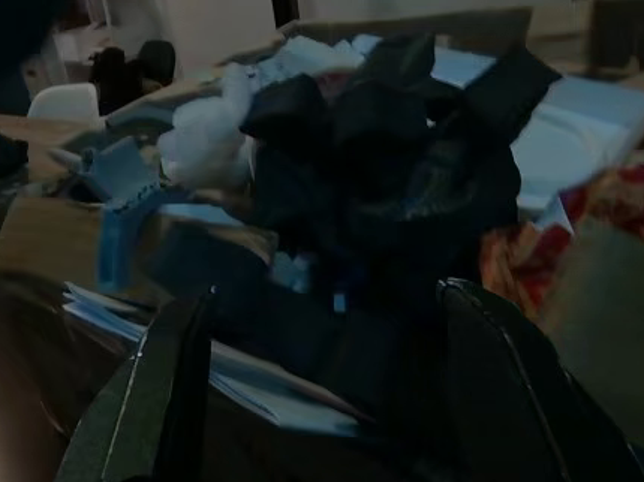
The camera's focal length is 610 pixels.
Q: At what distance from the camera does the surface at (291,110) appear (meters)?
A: 0.174 m.
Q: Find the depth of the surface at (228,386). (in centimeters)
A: 13.7 cm.
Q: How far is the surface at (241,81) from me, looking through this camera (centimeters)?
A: 20.2 cm.
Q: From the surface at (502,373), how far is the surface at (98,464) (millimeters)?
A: 54 mm.
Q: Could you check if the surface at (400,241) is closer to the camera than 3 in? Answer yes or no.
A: No.
